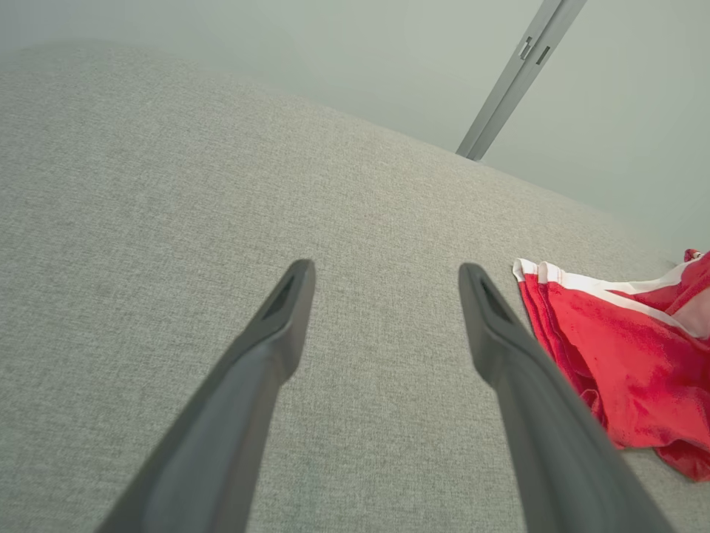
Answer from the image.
Out of point (247, 423) and point (21, 63), the one further from the camera is point (21, 63).
The z-distance from the camera to point (137, 163) is 245 mm.
A straight line from point (626, 189) to point (140, 431) would be 1056 mm long.
Point (50, 47) appears at a camera distance of 306 mm.
Measured from the camera, point (140, 431) is 157 mm away.
Point (626, 189) sits 844 mm from the camera.
